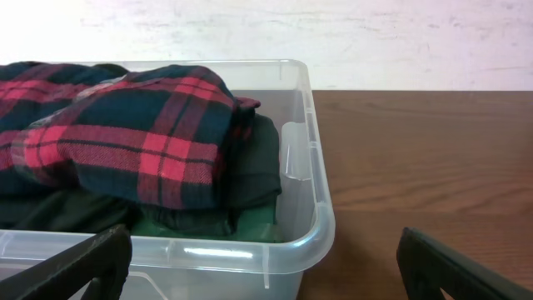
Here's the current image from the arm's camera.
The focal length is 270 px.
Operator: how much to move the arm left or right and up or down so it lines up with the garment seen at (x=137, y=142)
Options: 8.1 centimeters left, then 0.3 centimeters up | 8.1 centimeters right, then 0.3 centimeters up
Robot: 8.1 centimeters left, then 0.3 centimeters up
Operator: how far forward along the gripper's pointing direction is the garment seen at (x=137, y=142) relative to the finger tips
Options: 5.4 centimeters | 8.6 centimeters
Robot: 8.6 centimeters
